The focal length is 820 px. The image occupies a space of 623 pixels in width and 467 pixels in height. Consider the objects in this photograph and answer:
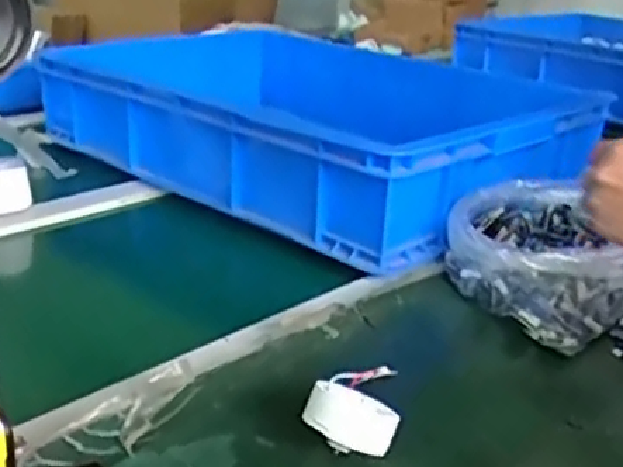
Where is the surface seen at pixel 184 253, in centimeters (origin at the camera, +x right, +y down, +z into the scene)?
(-13.9, 2.2, 90.1)

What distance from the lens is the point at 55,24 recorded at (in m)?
2.62

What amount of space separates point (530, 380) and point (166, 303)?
1.454 ft

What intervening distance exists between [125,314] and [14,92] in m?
0.37

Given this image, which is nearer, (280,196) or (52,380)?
(280,196)

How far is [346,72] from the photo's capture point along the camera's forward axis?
1214 millimetres

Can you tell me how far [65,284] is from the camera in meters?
1.04

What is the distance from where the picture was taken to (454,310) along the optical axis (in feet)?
2.33

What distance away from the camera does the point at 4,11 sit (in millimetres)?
353

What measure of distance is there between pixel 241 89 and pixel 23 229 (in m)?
0.54

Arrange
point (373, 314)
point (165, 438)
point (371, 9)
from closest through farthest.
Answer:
point (165, 438), point (373, 314), point (371, 9)

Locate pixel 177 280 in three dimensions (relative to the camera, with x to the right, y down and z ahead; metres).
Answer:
(-0.149, 0.053, 0.913)

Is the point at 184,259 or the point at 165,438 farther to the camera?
the point at 184,259

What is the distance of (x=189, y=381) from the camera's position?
532 millimetres

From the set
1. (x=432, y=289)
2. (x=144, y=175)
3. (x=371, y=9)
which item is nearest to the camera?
(x=432, y=289)

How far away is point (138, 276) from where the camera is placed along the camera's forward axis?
3.140 ft

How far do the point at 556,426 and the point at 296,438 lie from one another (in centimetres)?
18.0

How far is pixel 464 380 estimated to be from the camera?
2.036 feet

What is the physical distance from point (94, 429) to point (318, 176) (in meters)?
0.34

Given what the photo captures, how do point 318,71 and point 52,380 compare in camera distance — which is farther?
point 318,71

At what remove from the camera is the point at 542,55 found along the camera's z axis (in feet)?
4.62

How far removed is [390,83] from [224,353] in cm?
66.6

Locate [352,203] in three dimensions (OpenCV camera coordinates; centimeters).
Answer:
(3.6, -2.7, 73.2)
